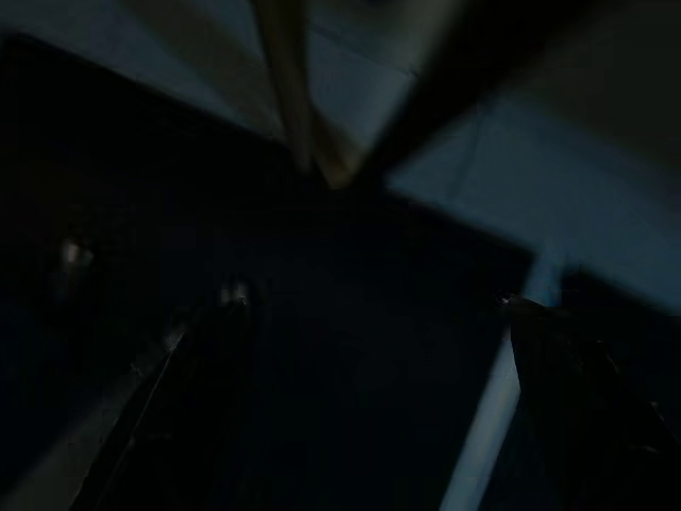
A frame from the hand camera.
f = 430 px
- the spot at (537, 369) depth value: 94 mm
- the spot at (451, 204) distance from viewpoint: 688 mm
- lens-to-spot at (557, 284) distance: 698 mm
